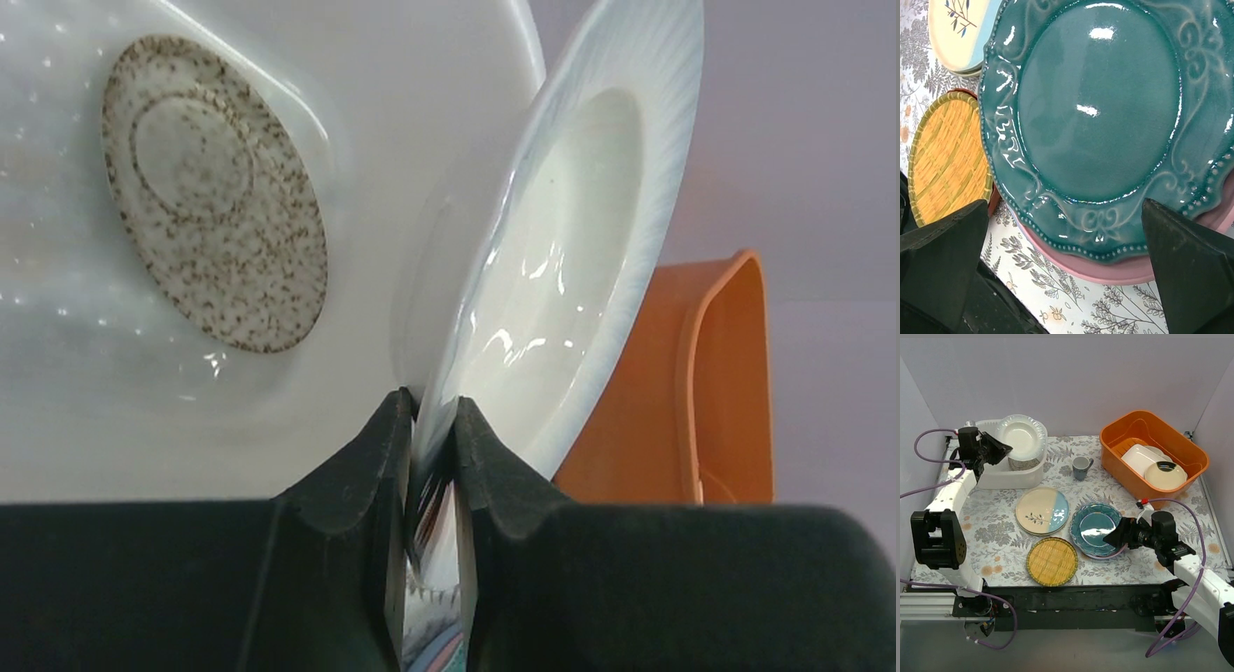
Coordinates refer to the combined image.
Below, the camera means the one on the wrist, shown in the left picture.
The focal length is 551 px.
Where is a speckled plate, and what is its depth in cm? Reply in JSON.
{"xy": [208, 189], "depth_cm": 29.4}
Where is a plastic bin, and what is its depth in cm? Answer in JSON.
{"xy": [98, 407], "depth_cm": 26.7}
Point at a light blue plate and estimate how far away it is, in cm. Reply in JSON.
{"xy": [574, 251], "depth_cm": 21.8}
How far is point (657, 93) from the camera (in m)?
0.17
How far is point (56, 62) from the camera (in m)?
0.25
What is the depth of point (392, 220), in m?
0.33
